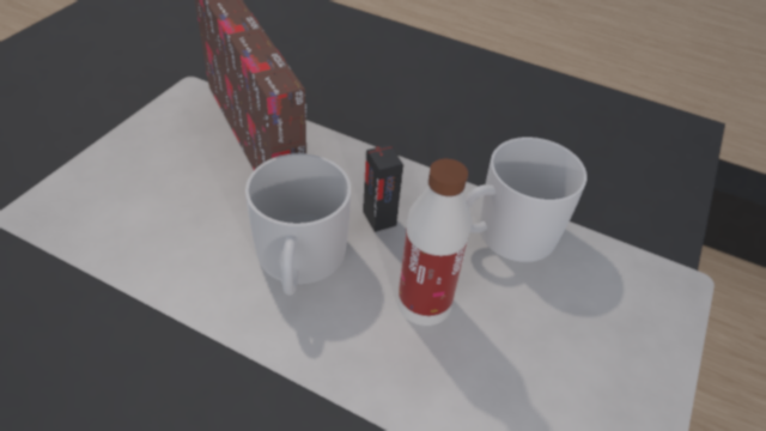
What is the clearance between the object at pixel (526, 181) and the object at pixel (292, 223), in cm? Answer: 10.9 cm
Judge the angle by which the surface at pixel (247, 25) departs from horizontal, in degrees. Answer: 0°
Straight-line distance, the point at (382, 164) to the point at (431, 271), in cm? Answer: 13.1 cm
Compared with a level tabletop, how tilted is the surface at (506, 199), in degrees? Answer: 89°
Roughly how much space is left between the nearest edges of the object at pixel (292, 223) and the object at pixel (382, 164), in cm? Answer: 3.1 cm
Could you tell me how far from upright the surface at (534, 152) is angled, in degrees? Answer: 1°
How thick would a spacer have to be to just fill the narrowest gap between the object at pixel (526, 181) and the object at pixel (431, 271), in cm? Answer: 5.2 cm
